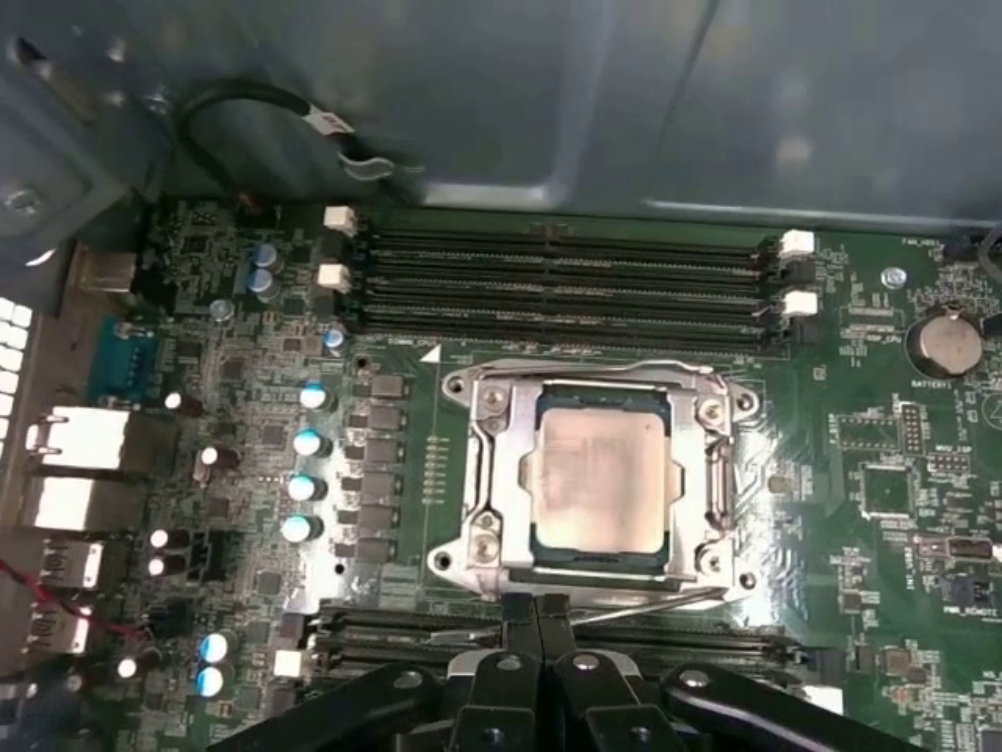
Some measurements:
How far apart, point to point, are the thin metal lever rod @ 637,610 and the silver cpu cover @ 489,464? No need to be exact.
6 cm
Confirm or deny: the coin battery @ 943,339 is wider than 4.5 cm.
no
